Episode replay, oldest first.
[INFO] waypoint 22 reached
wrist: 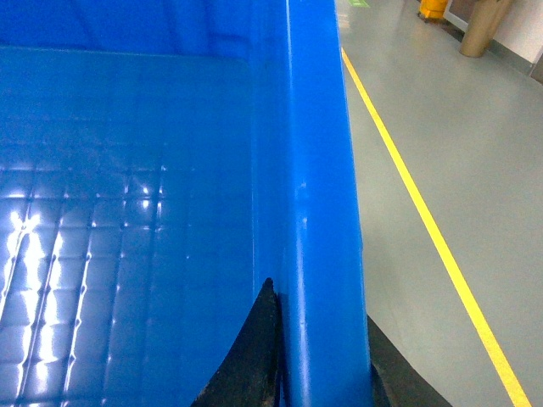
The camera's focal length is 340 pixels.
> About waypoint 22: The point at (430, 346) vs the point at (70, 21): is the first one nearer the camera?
nope
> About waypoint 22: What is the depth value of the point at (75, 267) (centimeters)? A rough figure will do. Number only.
22
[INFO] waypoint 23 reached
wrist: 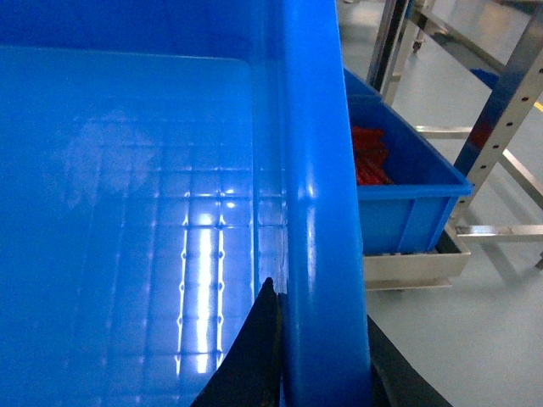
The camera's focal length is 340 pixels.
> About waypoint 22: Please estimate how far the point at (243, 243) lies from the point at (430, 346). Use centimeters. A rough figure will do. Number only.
114
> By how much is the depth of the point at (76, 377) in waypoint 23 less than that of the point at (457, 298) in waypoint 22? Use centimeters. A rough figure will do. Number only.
108
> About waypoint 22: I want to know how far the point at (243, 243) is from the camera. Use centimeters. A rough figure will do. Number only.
23
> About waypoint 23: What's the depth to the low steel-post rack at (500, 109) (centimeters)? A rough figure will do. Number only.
64
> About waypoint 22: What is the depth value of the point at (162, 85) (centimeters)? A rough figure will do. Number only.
27
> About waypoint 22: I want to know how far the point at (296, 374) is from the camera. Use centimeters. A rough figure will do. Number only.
7
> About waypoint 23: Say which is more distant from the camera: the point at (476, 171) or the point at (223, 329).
point at (476, 171)
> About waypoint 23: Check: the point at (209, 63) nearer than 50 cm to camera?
yep
